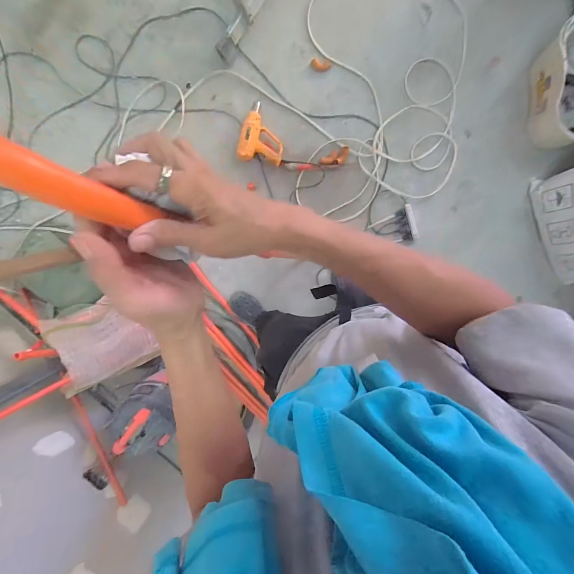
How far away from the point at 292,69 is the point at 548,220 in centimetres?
130.9

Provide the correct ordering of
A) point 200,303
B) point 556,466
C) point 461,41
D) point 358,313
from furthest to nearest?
point 461,41 → point 358,313 → point 200,303 → point 556,466

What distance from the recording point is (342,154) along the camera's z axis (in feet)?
4.558

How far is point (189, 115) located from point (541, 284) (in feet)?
6.056

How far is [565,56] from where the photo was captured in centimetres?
117.6

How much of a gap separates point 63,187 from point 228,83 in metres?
1.528

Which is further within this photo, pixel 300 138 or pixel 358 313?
pixel 300 138

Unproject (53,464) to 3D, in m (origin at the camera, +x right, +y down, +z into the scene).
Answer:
(-0.967, 0.736, 1.281)

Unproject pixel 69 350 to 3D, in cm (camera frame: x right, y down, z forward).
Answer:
(-86.8, 25.4, 123.3)

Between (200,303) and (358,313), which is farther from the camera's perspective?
(358,313)

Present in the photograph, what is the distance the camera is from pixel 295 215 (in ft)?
0.878

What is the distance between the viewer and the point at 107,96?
148.4cm

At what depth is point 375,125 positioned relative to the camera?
1396mm

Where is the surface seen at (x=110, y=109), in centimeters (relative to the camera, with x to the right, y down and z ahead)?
(-85.5, -86.0, 150.1)

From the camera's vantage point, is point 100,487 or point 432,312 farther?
point 100,487

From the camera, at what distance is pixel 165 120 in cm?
145.3

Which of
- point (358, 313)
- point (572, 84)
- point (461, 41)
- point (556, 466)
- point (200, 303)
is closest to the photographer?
point (556, 466)

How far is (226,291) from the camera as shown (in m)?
1.521

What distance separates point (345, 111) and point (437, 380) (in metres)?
1.450

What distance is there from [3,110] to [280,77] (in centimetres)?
143.8

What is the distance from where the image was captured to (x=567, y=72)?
1.187 m

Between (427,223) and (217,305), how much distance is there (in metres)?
1.053

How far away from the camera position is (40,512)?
1263mm
